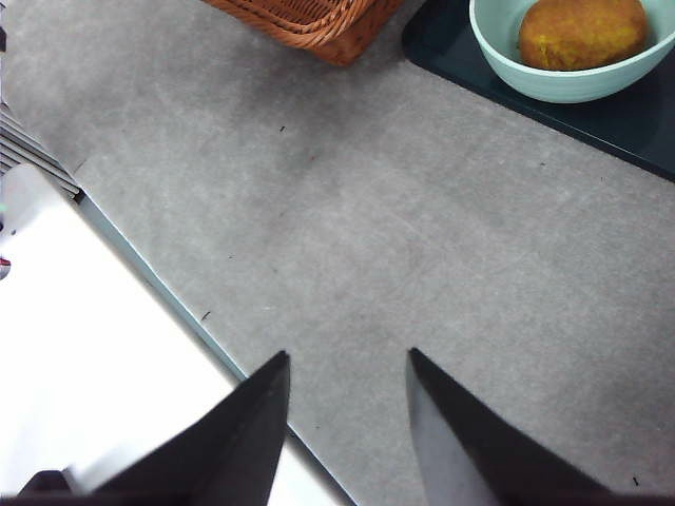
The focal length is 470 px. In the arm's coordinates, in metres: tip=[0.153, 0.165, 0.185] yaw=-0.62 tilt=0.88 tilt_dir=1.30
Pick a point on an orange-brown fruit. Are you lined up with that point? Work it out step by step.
Orange-brown fruit: at (582, 32)
Where the gripper would land if lowered vertically: (457, 425)
Offset right in the picture ~ 0.097 m
Offset up in the picture ~ 0.203 m
Picture right, in the arm's axes = (cos(yaw), sin(yaw)) = (cos(-0.62), sin(-0.62)) = (0.814, -0.581)
Picture up, in the arm's axes = (-sin(yaw), cos(yaw)) = (0.581, 0.814)
Move = offset right * picture right + offset up * picture up = 0.097 * (0.814, -0.581) + 0.203 * (0.581, 0.814) = (0.197, 0.109) m
Goal = tip + move = (0.153, 0.165) + (0.197, 0.109) = (0.350, 0.274) m
Length of the move = sqrt(0.197**2 + 0.109**2) = 0.225 m
Lined up (within 0.02 m)? 0.225 >= 0.02, so no
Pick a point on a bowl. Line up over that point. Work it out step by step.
Bowl: at (558, 78)
Where the gripper would land if lowered vertically: (457, 425)
Offset right in the picture ~ 0.079 m
Offset up in the picture ~ 0.165 m
Picture right, in the arm's axes = (cos(yaw), sin(yaw)) = (cos(-0.62), sin(-0.62)) = (0.814, -0.581)
Picture up, in the arm's axes = (-sin(yaw), cos(yaw)) = (0.581, 0.814)
Move = offset right * picture right + offset up * picture up = 0.079 * (0.814, -0.581) + 0.165 * (0.581, 0.814) = (0.160, 0.088) m
Goal = tip + move = (0.153, 0.165) + (0.160, 0.088) = (0.313, 0.253) m
Length of the move = sqrt(0.160**2 + 0.088**2) = 0.183 m
Lined up before moving (within 0.02 m)? 0.183 >= 0.02, so no
